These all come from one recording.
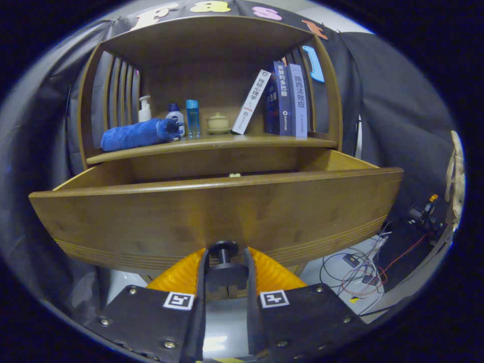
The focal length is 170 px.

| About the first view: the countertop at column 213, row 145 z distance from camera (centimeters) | 26.4 |
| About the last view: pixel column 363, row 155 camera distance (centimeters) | 88.9 |
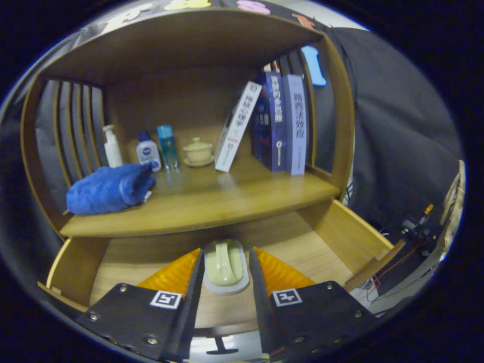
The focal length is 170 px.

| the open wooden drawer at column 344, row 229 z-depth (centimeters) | 23.7 |
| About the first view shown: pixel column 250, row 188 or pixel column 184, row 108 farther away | pixel column 184, row 108 |
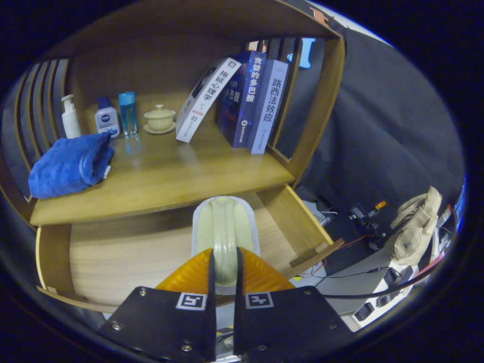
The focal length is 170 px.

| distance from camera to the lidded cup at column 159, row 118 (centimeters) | 33.1 |
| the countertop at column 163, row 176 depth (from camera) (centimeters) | 25.6 |
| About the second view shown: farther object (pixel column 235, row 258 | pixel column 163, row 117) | pixel column 163, row 117 |
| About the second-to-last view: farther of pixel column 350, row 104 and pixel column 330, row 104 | pixel column 330, row 104 |
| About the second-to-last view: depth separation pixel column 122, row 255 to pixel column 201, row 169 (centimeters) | 18.1 |
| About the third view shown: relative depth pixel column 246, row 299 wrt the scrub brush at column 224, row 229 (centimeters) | -8.4 |
